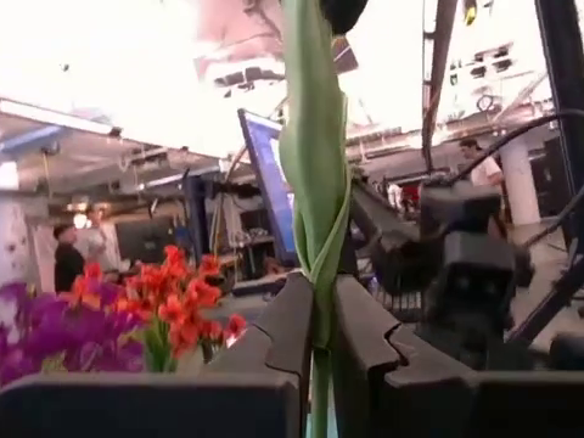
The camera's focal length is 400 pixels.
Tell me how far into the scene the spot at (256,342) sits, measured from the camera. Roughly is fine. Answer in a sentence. The distance from the camera to the spot at (256,342) is 3 inches.
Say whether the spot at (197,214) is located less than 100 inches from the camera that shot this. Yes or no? Yes
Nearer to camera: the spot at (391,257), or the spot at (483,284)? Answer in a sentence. Of the spot at (391,257) and the spot at (483,284), the lower depth value goes to the spot at (483,284).
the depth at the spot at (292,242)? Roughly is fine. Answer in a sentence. The spot at (292,242) is at a depth of 40 inches.
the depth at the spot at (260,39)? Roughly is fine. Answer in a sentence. Measured from the camera, the spot at (260,39) is 138 inches away.
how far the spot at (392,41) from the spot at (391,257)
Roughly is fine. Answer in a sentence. The direct distance between the spot at (392,41) and the spot at (391,257) works out to 138 inches.
